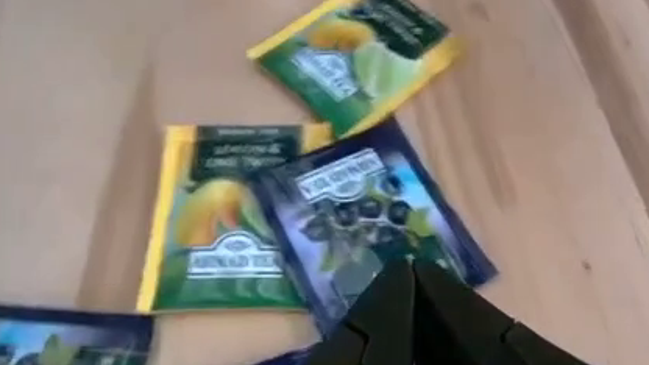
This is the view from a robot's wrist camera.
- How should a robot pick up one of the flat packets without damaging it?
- Pinch it gently by an edge so that the thin wrapper doesn't tear.
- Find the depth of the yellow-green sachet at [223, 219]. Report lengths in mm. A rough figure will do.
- About 189 millimeters
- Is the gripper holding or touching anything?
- The black gripper is over the edge of a packet, but it isn't clear whether it's touching or holding it.
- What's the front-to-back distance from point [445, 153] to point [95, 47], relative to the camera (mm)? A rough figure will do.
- About 39 millimeters
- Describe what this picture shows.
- Several flat packets that look like tea bags, some green and yellow and some dark blue with berries on them, lie on a light wooden surface with a black gripper at the bottom.
